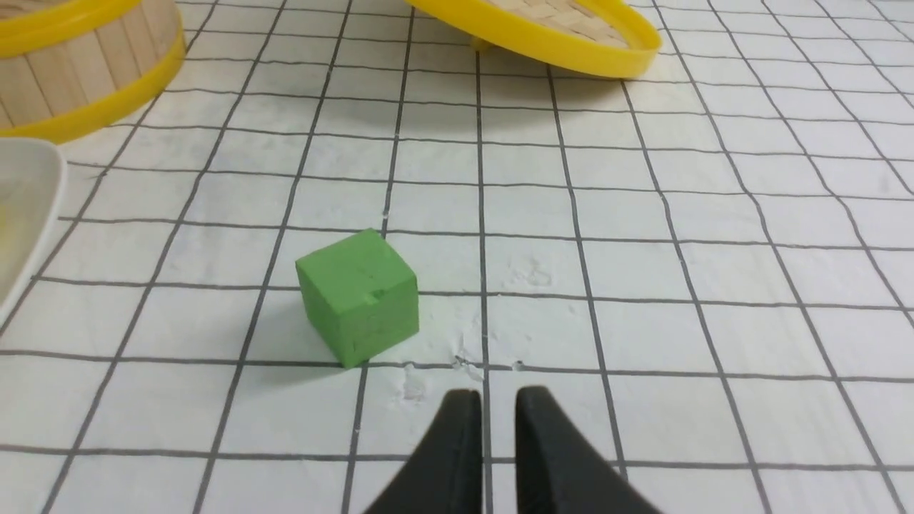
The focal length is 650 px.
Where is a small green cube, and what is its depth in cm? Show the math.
Pixel: (357, 279)
Edge pixels: (335, 243), (387, 348)
Span in pixels = √((387 - 335)² + (348 - 243)²) = 117 px
Actual span ≈ 4.6 cm
Distance from the camera = focal length · actual span / span in pixels = 650 · 4.6 / 117 = 25.6 cm
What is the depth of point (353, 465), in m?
0.23
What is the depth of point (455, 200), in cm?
33.4
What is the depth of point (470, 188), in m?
0.34
